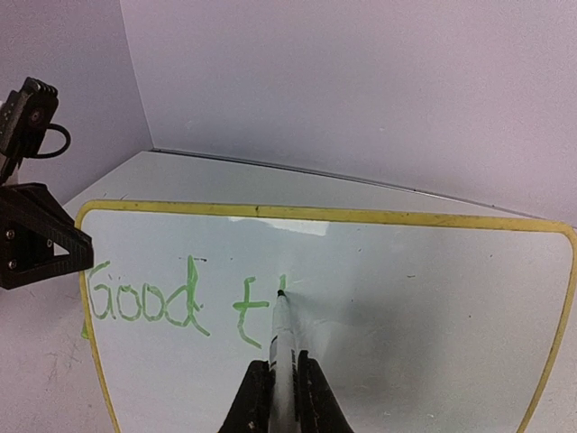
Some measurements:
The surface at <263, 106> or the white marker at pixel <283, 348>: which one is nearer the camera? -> That would be the white marker at pixel <283, 348>.
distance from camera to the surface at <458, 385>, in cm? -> Around 12.9 cm.
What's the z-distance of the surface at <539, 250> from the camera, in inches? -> I'd estimate 4.5 in.
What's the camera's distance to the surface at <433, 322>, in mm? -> 131 mm or so.
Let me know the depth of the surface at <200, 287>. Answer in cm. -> That's 15.5 cm.
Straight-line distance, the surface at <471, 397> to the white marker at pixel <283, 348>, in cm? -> They're about 11.8 cm apart.
